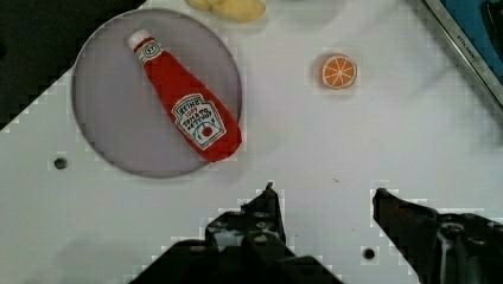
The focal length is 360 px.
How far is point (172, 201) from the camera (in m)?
0.558
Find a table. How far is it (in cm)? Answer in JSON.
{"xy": [332, 148], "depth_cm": 55.2}
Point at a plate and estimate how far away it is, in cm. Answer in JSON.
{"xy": [107, 118], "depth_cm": 52.7}
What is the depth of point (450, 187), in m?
0.548
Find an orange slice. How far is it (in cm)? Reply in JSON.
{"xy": [338, 71], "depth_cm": 54.5}
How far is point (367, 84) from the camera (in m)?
0.553
